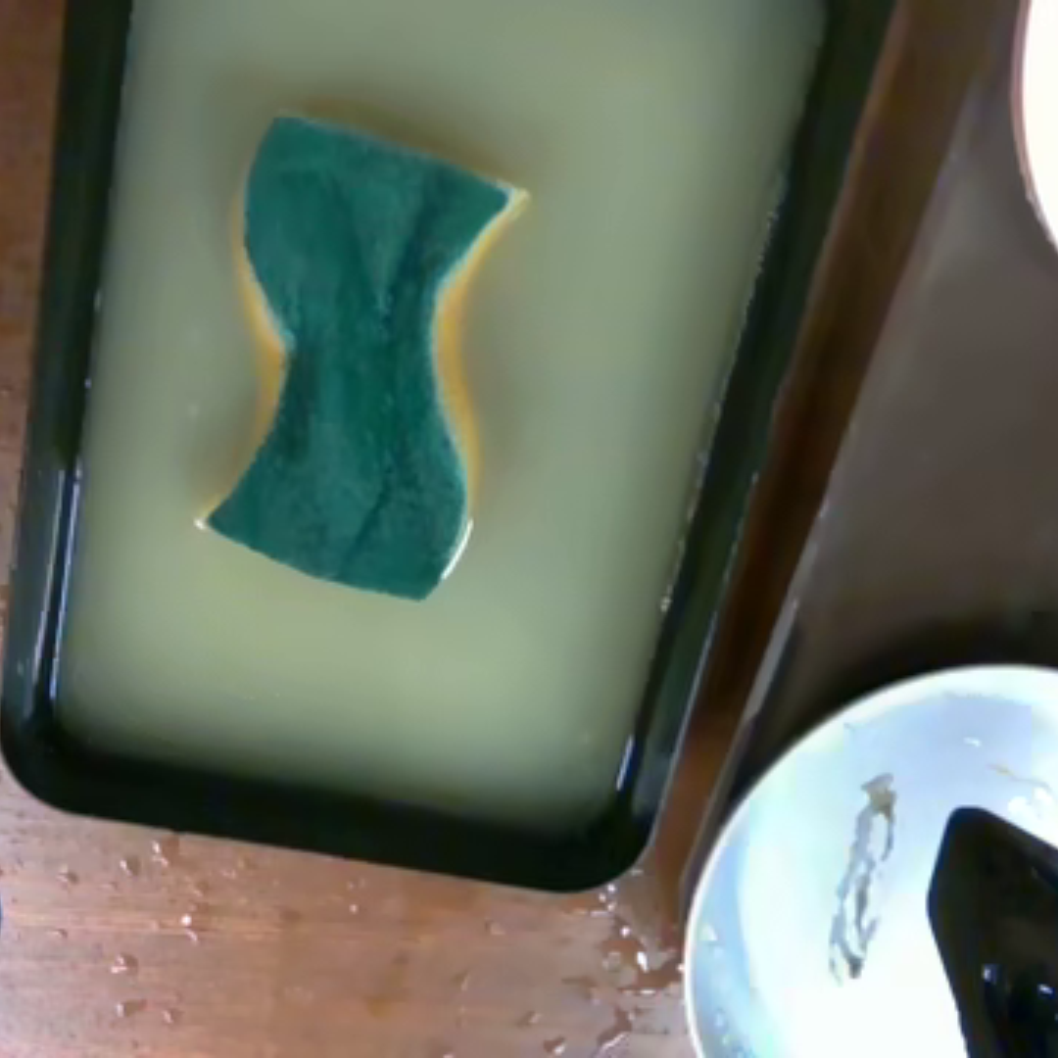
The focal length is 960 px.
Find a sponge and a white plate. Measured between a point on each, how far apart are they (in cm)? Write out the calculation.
Sponge: at (371, 218), depth ≈ 24.9 cm
White plate: at (1012, 739), depth ≈ 31.2 cm
Difference across the image ≈ 25.3 cm
Depth difference = 31.2 - 24.9 = 6.3 cm
Distance = √(difference across the image² + depth difference²) = √(25.3² + 6.3²) = 26.1 cm
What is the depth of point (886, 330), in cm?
28.5
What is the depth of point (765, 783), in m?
0.310
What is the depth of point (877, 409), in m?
0.291
